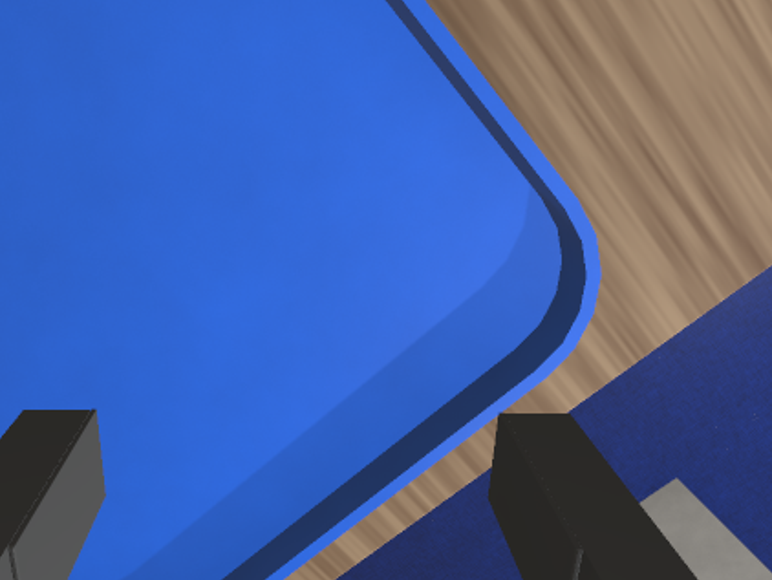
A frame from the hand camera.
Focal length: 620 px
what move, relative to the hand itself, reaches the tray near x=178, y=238 44 mm left; 12 mm up; 115 mm forward.
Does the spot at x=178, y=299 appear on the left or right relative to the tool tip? Left.
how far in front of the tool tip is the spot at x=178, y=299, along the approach 115 mm.
